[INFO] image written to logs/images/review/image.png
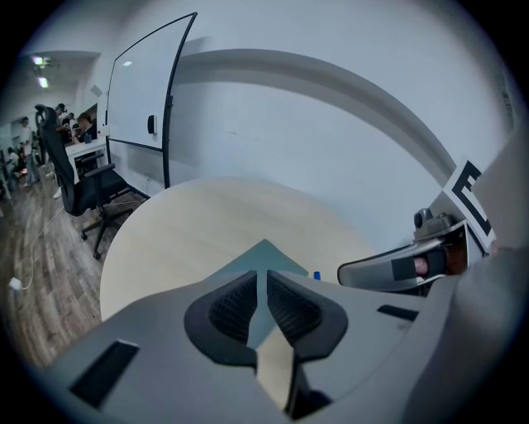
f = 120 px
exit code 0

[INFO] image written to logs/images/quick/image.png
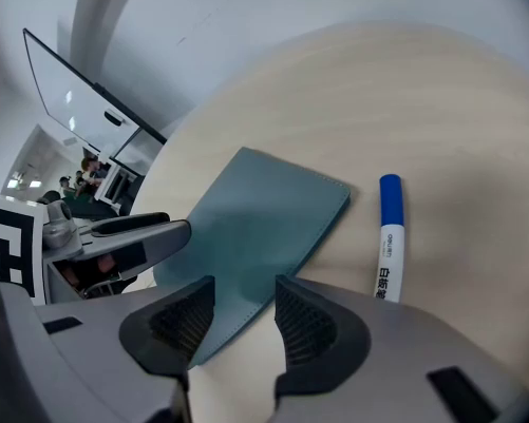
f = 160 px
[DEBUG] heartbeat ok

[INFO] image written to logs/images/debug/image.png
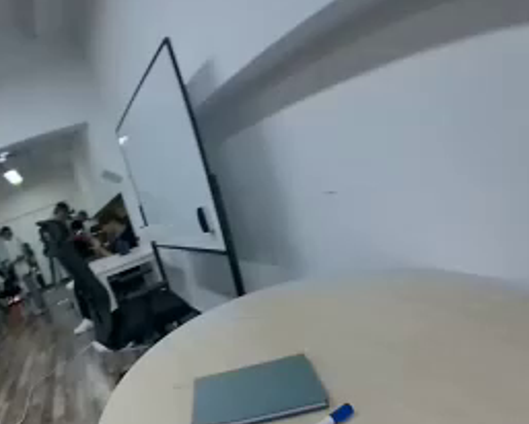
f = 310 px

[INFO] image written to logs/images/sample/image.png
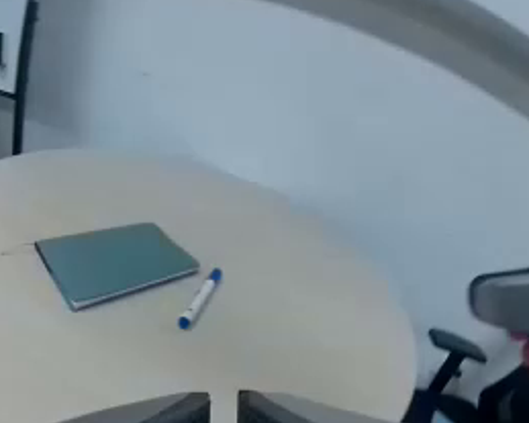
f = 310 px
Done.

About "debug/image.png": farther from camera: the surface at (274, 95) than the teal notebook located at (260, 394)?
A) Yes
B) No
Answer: A
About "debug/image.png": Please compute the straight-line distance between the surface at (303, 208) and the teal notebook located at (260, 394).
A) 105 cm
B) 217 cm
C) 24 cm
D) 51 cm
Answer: A
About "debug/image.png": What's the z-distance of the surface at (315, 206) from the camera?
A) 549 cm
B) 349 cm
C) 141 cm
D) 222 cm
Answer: C
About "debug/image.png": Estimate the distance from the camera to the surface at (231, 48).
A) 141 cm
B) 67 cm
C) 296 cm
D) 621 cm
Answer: A
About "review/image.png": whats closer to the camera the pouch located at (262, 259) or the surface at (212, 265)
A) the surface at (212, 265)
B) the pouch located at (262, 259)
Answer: A
